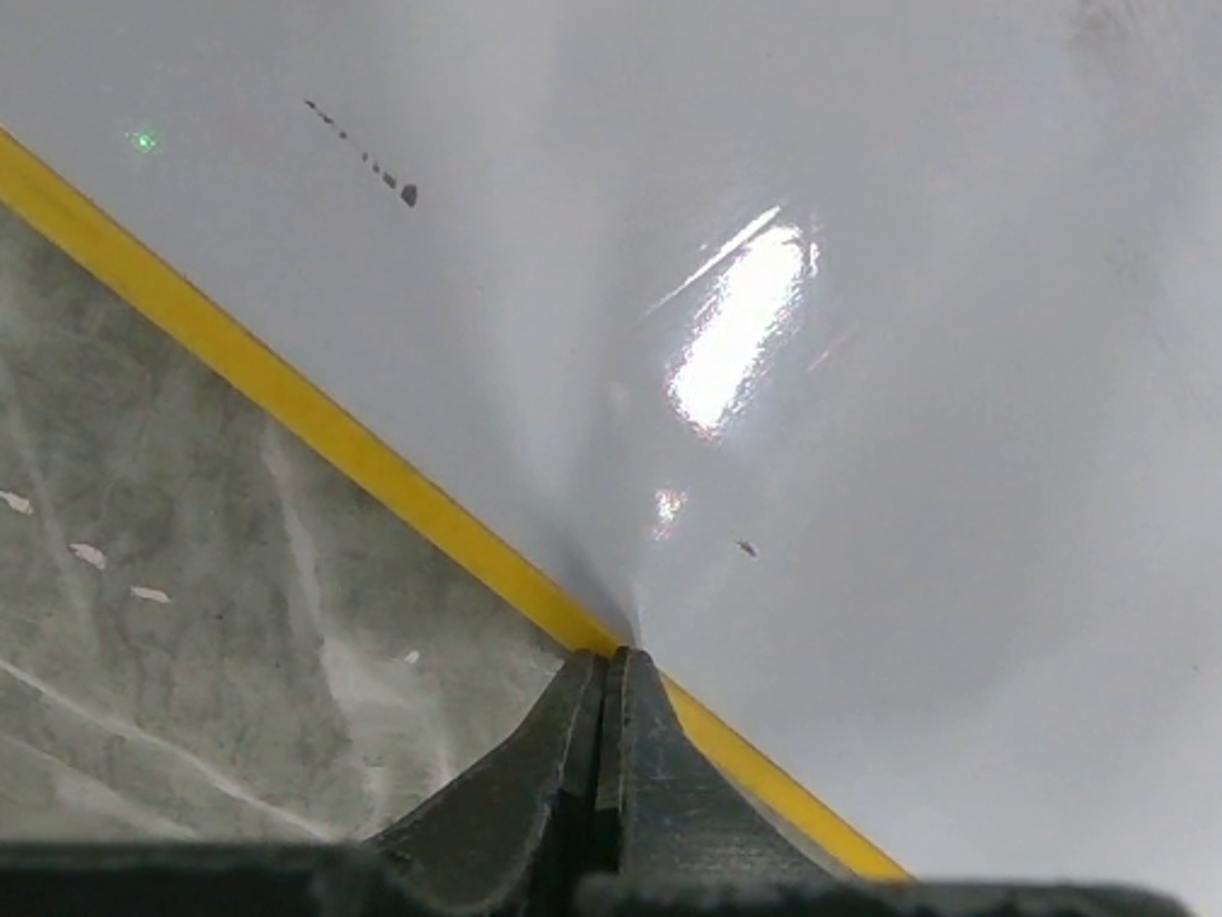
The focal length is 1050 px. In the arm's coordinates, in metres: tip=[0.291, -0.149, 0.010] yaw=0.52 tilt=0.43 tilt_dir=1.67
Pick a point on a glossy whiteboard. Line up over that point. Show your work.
Glossy whiteboard: at (1029, 332)
Where the gripper would land: (604, 645)
Gap right in the image ~ 0.058 m
Gap up in the image ~ 0.046 m
Image right, in the arm's axes = (cos(yaw), sin(yaw)) = (cos(0.52), sin(0.52)) = (0.868, 0.497)
Image up, in the arm's axes = (-sin(yaw), cos(yaw)) = (-0.497, 0.868)
Move = gap right * image right + gap up * image up = 0.058 * (0.868, 0.497) + 0.046 * (-0.497, 0.868) = (0.027, 0.069) m
Goal = tip + move = (0.291, -0.149) + (0.027, 0.069) = (0.318, -0.080) m
Distance to move = sqrt(0.027**2 + 0.069**2) = 0.074 m
Already lined up (within 0.02 m)? 0.074 >= 0.02, so no
